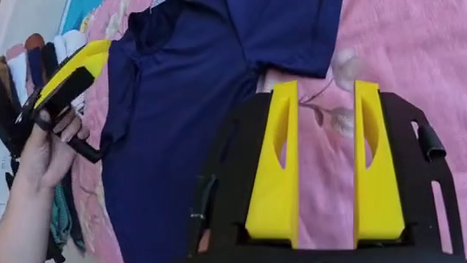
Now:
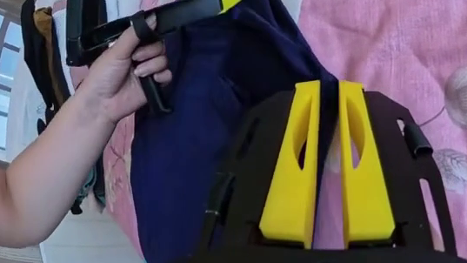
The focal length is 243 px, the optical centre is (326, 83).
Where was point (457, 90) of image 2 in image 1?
[341, 65]
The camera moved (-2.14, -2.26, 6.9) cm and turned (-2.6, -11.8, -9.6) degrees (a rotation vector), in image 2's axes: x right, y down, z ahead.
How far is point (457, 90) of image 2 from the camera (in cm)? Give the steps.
Match in image 1: (341, 65)
Lens distortion: too large to triangulate
Depth: about 13.6 cm
